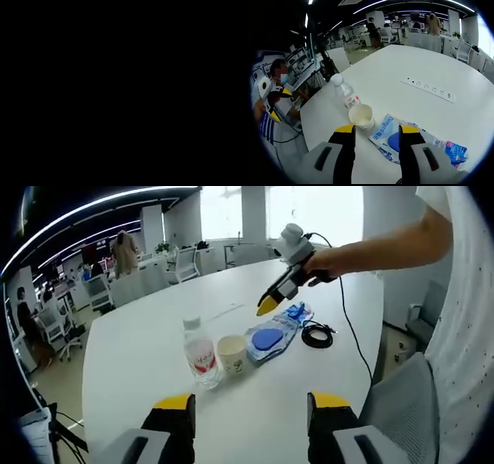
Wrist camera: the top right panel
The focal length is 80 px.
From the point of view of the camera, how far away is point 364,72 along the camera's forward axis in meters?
0.53

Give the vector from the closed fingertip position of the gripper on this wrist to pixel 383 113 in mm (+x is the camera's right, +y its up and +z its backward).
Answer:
(18, -35, -160)

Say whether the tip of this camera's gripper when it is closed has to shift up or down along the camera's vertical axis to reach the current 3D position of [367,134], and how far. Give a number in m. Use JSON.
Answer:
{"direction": "down", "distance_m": 0.098}

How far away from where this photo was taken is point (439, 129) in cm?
18.3

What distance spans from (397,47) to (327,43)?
5.06 m

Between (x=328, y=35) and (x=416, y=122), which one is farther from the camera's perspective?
(x=328, y=35)

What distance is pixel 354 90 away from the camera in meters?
0.42

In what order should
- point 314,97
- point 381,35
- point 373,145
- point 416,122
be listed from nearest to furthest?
point 373,145 < point 416,122 < point 314,97 < point 381,35

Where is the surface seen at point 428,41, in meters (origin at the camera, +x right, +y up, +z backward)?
(0.614, 0.561, -0.673)

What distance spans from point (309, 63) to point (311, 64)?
0.12m

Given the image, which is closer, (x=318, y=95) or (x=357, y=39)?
(x=318, y=95)

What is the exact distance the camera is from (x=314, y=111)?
36.2cm

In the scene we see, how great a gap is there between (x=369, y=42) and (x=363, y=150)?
4530 mm

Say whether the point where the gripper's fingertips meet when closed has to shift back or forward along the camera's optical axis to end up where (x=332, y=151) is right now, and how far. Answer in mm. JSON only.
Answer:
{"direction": "back", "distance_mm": 85}

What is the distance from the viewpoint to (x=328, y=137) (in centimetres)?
24.2

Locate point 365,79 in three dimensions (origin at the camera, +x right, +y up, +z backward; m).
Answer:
(-0.057, 0.053, -0.461)

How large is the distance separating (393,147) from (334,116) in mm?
274

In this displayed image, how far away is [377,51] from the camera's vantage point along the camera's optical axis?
2.620 feet

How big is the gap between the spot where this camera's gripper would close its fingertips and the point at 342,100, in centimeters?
14.5

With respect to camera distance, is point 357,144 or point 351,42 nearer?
point 357,144

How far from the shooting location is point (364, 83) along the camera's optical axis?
0.44m

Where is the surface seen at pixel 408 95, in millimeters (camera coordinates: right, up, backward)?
(138, -27, -320)

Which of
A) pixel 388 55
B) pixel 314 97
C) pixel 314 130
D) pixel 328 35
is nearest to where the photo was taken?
pixel 314 130

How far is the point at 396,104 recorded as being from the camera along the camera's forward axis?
0.992ft

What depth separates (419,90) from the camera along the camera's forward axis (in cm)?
32.5

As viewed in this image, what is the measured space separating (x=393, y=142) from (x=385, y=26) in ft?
10.98

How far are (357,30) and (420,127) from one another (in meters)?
5.80
